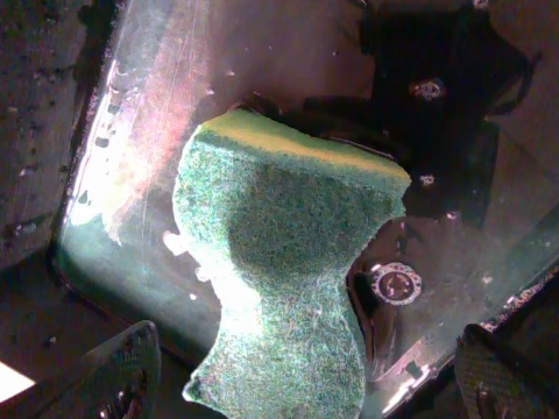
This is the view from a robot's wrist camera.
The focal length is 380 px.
What's the fingertip-to-target distance if the target is the green sponge seen at column 281, row 268?
2.5 cm

